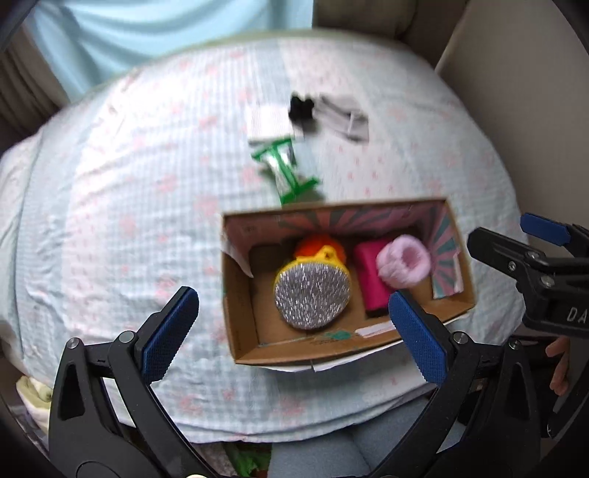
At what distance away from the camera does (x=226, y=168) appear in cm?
37.6

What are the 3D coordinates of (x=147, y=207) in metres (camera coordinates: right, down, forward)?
(-0.264, -0.035, 0.346)

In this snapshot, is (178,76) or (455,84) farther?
(455,84)

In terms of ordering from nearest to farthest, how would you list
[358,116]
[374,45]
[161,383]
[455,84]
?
[161,383], [358,116], [374,45], [455,84]

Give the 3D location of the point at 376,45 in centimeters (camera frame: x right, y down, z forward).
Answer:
(27.0, -60.1, 54.0)

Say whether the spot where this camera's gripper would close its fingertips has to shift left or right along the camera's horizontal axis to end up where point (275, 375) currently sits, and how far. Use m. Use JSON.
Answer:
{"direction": "left", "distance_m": 0.028}

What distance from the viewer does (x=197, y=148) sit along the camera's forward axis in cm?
38.6

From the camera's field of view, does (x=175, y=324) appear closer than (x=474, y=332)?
Yes

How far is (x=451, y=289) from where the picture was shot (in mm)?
261

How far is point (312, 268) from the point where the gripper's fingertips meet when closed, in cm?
14.2

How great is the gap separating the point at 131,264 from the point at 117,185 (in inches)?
6.93

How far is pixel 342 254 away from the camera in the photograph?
294mm

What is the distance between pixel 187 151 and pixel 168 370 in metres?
0.388

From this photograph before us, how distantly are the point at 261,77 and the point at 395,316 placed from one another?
1.803 ft

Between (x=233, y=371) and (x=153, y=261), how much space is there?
21.4 centimetres

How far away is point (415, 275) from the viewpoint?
0.786ft

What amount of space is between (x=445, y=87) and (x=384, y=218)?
591mm

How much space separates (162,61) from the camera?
47.2cm

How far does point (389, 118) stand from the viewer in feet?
1.416

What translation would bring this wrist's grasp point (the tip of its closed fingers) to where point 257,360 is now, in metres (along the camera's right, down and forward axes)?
(-0.038, 0.100, 0.068)

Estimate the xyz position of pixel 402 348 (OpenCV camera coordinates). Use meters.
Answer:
(0.166, 0.188, 0.286)

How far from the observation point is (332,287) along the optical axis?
0.277 m

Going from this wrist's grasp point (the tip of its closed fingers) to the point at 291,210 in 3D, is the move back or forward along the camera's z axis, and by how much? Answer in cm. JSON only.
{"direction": "forward", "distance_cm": 12.9}

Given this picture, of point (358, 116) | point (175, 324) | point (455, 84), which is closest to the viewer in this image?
point (175, 324)

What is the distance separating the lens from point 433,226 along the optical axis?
0.303 meters

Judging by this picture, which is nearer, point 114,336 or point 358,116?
point 114,336

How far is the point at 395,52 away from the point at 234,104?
58.1 cm
